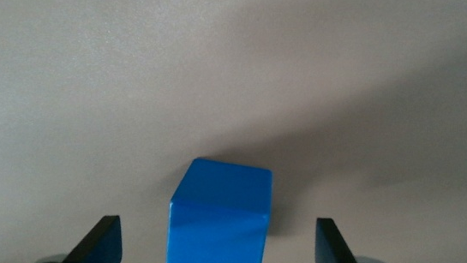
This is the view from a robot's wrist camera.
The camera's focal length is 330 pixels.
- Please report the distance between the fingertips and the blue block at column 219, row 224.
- 0.2 in.
